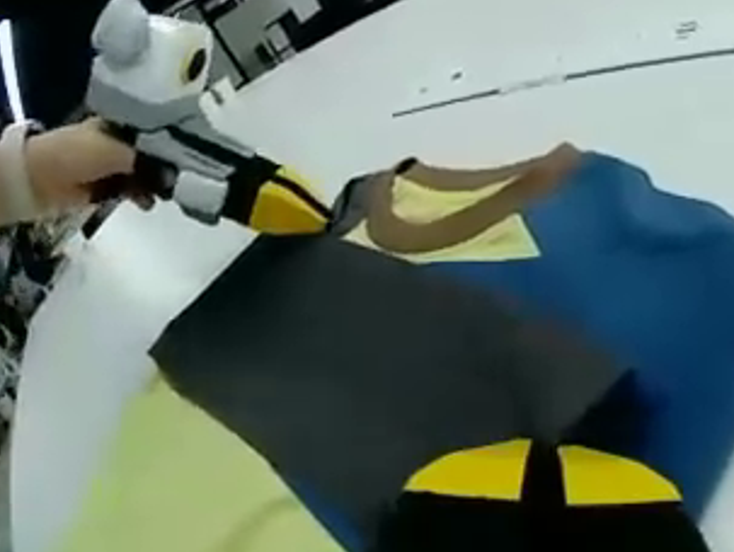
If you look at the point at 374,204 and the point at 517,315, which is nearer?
the point at 517,315

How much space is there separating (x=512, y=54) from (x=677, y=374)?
341 millimetres

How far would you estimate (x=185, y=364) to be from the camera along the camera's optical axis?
298 mm

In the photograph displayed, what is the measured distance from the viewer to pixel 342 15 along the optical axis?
2.60 m

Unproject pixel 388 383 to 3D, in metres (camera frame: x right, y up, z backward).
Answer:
(0.007, -0.038, -0.181)

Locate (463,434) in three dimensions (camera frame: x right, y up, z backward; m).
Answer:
(0.026, -0.047, -0.144)

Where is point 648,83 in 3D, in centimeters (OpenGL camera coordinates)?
(14.9, 10.5, -23.2)

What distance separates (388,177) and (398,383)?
17.7 cm

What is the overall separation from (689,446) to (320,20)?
121.65 inches

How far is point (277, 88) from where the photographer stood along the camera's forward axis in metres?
1.09

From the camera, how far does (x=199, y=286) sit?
0.43 metres

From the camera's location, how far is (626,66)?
26.0cm

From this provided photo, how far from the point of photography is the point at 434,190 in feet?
0.91

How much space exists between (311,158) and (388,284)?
0.986 feet

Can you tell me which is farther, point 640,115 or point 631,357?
point 640,115

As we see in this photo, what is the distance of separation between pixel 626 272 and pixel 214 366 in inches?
8.45

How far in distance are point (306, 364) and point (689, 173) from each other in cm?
18.0

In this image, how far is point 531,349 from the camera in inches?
5.81

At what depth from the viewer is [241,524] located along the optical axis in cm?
19.2

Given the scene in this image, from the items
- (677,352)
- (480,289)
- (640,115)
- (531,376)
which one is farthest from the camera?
(640,115)

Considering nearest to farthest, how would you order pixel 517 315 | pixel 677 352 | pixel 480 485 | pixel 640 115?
1. pixel 480 485
2. pixel 677 352
3. pixel 517 315
4. pixel 640 115

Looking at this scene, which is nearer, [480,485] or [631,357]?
[480,485]

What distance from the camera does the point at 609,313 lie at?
0.15 m
